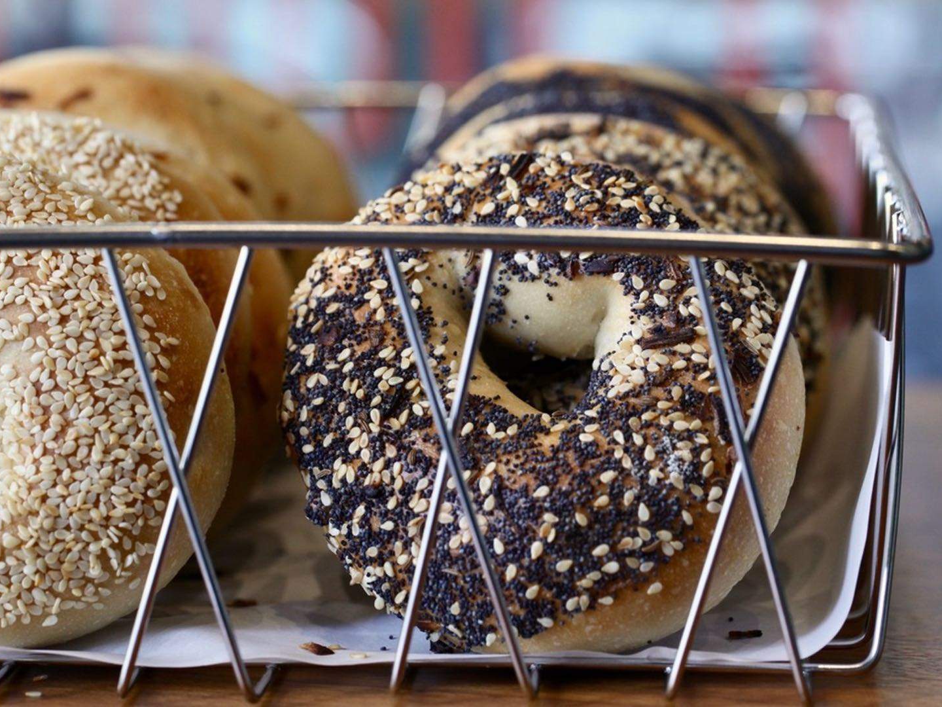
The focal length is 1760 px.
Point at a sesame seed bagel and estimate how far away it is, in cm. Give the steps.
Location: (526, 463)
Edges: (299, 286), (770, 524)
Size in pixels = √((770 − 299)² + (524 − 286)²) = 528 px
True size ≈ 10.8 cm
Depth = focal length × true size / size in pixels = 1760 × 10.8 / 528 = 36.0 cm
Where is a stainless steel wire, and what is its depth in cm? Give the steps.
Location: (179, 477)
Edges: (111, 251), (251, 700)
Size in pixels = √((251 − 111)² + (700 − 251)²) = 470 px
True size ≈ 8.9 cm
Depth = focal length × true size / size in pixels = 1760 × 8.9 / 470 = 33.3 cm
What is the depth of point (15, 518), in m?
0.353
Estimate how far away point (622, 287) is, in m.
0.370
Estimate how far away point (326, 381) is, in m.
0.375
